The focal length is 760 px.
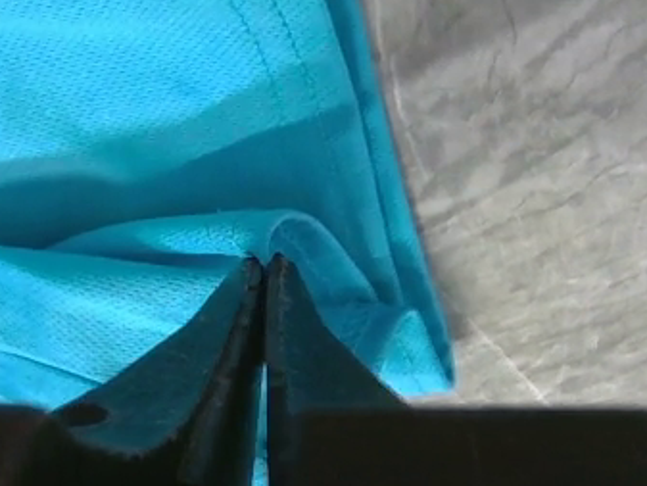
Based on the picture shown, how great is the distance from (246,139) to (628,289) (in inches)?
4.38

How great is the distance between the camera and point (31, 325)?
19.9 cm

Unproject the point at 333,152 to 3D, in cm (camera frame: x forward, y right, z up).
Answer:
(16.9, 0.2, 2.0)

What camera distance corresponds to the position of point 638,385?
0.24 metres

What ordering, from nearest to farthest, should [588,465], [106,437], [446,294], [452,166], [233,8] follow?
[588,465] < [106,437] < [233,8] < [452,166] < [446,294]

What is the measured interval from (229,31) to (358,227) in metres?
0.06

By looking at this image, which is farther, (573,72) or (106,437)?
(573,72)

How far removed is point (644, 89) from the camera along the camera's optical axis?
157mm

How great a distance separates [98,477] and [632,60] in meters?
0.14

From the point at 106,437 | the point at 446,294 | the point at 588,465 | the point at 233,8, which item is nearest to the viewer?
the point at 588,465

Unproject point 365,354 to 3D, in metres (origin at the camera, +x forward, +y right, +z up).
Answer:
(0.199, 0.011, -0.028)

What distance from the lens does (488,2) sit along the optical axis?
0.14 m

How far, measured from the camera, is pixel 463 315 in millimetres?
216

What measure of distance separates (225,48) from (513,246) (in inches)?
3.56

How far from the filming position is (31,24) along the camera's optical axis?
14.6 centimetres

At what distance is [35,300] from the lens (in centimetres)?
19.2

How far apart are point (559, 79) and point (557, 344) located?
96mm

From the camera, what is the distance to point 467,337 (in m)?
0.22

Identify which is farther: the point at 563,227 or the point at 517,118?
the point at 563,227

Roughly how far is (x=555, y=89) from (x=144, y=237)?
0.327 ft

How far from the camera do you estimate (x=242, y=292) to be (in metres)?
0.12

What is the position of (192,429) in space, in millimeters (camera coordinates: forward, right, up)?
(73, -12, -18)
